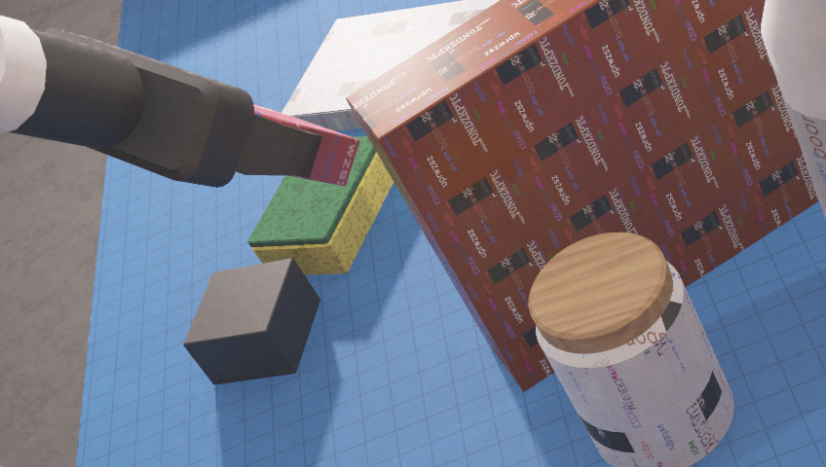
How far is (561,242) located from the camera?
0.838m

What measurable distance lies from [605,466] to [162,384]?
1.164 ft

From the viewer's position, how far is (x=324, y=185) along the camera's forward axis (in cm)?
106.0

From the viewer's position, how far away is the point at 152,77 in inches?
27.69

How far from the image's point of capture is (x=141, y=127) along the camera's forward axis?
2.310ft

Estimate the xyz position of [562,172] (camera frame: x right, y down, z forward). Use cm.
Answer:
(8.1, -3.3, 81.4)

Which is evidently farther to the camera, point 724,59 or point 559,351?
point 724,59

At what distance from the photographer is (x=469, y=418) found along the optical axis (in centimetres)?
88.7

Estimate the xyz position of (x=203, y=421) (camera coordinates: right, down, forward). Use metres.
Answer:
(-0.138, 0.124, 0.989)

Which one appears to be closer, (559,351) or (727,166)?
(559,351)

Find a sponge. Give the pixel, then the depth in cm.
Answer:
[323, 217], 103.2 cm

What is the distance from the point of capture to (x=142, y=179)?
124.8 centimetres

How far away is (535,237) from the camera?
32.65 inches

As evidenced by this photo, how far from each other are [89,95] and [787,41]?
0.321m

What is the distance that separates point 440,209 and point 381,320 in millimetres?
204

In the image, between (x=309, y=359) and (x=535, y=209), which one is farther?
(x=309, y=359)

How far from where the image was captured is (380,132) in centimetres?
76.5

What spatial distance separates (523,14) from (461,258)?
0.447 ft
